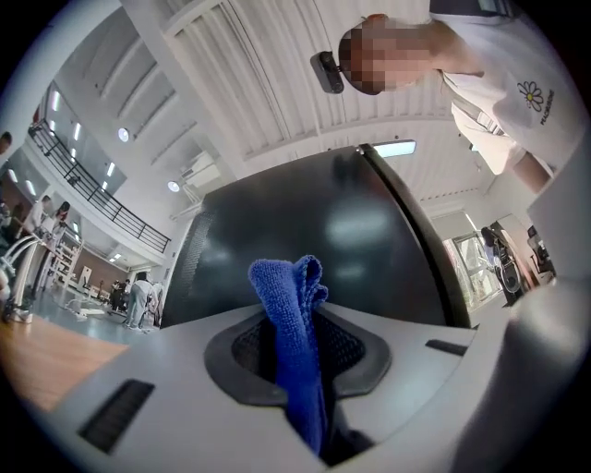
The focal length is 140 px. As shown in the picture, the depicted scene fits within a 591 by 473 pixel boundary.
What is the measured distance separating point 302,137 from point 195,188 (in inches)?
224.39

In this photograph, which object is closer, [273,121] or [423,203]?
[273,121]

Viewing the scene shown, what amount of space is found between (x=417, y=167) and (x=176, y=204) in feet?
28.314

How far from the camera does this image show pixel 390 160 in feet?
6.273

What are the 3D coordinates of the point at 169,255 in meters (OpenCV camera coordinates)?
(-5.382, 0.915, 4.790)

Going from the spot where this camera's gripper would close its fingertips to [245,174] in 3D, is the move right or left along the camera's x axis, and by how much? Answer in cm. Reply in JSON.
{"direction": "left", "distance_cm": 70.0}

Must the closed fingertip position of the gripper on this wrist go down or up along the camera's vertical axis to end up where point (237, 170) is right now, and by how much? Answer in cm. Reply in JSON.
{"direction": "up", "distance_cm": 93.0}

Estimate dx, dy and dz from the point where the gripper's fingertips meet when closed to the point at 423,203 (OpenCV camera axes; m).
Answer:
(3.160, -0.806, 2.569)

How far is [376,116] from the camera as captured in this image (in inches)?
53.78

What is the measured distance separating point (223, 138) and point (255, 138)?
1.450 ft

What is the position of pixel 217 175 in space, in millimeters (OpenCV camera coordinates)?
(-2912, -2239, 4658)

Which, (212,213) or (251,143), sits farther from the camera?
(251,143)

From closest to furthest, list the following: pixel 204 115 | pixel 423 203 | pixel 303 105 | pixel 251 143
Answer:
pixel 204 115 < pixel 303 105 < pixel 251 143 < pixel 423 203

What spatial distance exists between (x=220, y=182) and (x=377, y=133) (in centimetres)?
546.0

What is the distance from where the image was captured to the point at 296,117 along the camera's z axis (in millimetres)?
1439

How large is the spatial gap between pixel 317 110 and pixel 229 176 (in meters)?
4.546

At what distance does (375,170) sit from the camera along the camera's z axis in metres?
0.179

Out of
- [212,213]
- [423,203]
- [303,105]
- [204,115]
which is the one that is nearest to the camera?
[212,213]

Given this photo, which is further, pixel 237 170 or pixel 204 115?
pixel 237 170

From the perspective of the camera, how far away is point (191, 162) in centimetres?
411.2

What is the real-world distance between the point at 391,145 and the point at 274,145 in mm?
1517

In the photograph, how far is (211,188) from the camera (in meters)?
5.263

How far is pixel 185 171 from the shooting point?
4.134m

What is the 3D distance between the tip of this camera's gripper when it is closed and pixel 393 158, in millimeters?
2757

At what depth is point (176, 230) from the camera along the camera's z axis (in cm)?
548.5

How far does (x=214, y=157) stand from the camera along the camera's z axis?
437.5cm

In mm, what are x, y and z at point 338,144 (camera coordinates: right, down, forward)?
(624, -1280, 1744)
